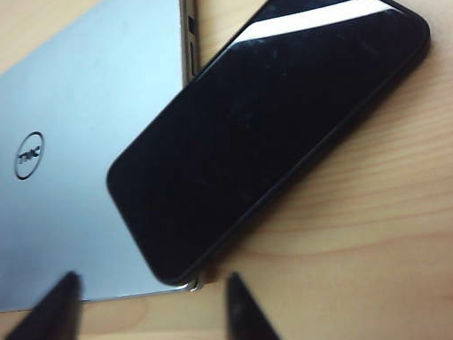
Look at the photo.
Looking at the gripper, is the phone @ (268, 115) off to its left or its right?
right
With 6 cm more along my pointing direction, would I still be short of the phone @ (268, 115)?
yes
